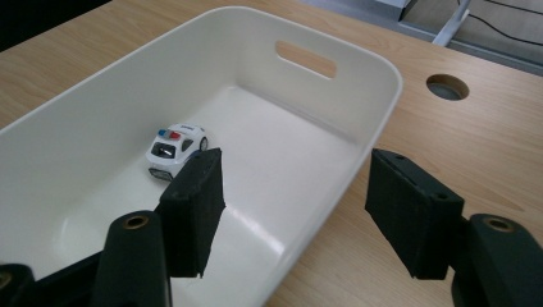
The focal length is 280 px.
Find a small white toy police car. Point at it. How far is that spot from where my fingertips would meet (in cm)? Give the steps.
Where the fingertips would meet: pixel (293, 169), depth ≈ 11.2 cm
Small white toy police car: pixel (177, 150), depth ≈ 24.5 cm
Forward = object depth - fingertip depth = 24.5 - 11.2 = 13.3 cm
Right of the fingertips ≈ -9.1 cm
Down from the fingertips ≈ -0.9 cm
Straight-line distance = √(forward² + right² + down²) = √(13.3² + (-9.1)² + (-0.9)²) = 16.1 cm
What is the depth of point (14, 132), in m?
0.188
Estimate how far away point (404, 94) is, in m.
0.334
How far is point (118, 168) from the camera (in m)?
0.267
